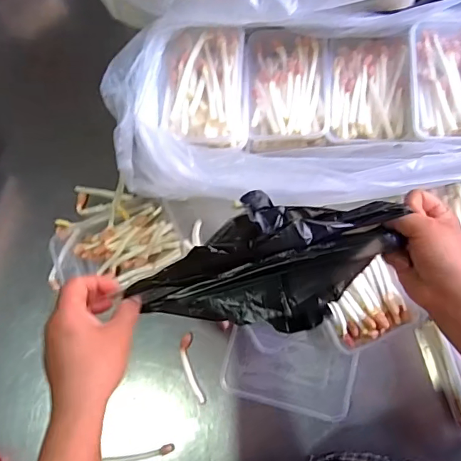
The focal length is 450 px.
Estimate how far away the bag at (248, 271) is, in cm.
42.4
